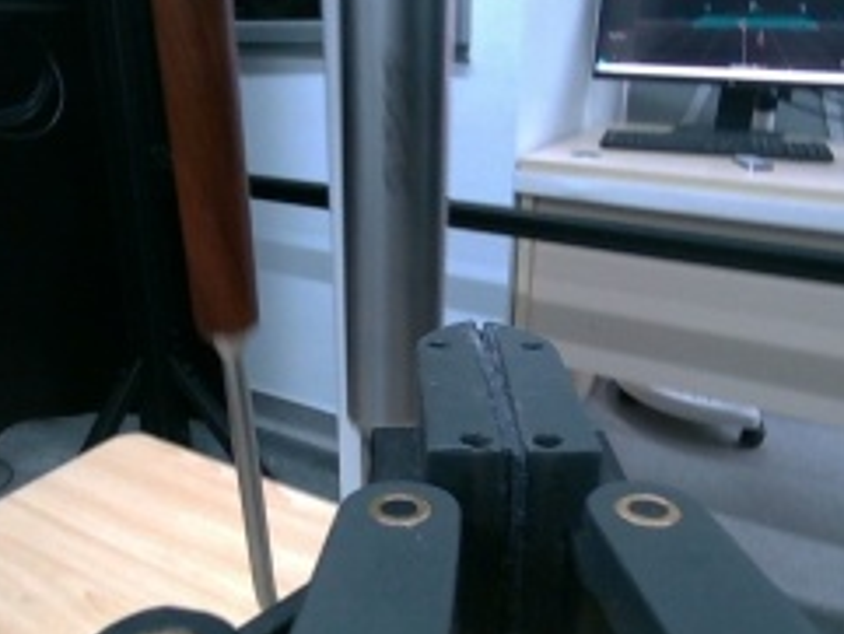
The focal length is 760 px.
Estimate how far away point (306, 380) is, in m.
1.91
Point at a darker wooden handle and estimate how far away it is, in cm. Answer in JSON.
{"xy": [197, 155], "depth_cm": 17.5}
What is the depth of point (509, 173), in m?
1.45
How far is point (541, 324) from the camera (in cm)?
155.9
